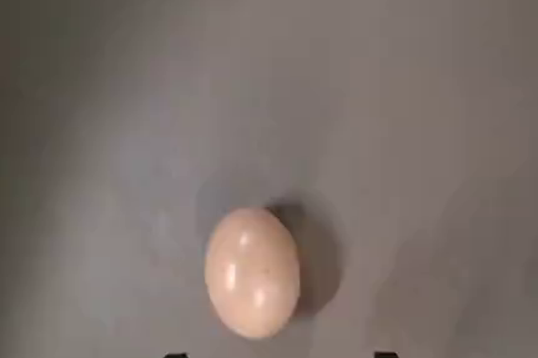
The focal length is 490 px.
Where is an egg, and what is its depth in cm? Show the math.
Position in the image: (252, 252)
Edges: (252, 208), (252, 338)
Size in pixels = 338 − 208 = 130 px
Real size ≈ 5.7 cm
Distance from the camera = focal length × real size / size in pixels = 490 × 5.7 / 130 = 21.5 cm
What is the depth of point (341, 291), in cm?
23.4
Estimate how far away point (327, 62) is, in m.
0.228
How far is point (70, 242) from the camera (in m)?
0.266
